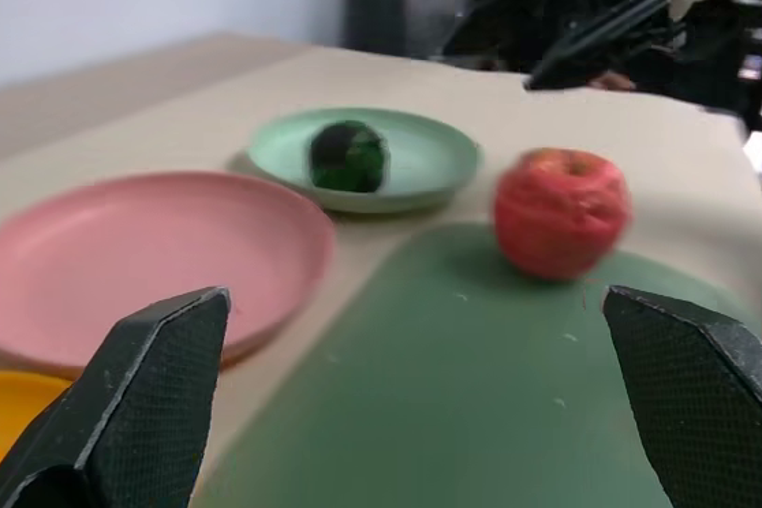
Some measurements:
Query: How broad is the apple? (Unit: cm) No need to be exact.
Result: about 7 centimeters
